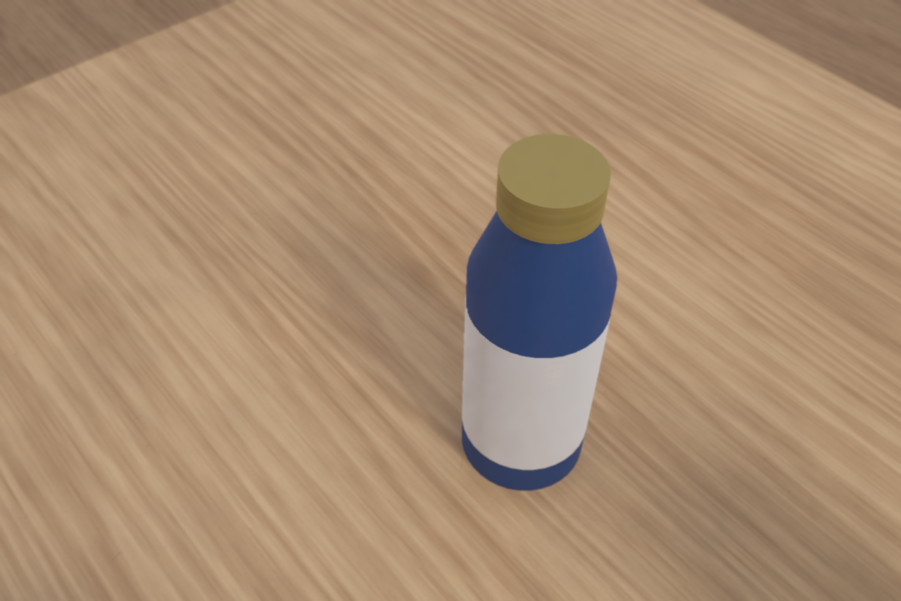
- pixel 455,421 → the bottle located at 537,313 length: 0.103 meters
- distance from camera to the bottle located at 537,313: 0.257 meters
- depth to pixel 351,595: 0.303 meters
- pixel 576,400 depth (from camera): 0.293 meters
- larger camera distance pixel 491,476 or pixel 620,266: Pixel 620,266
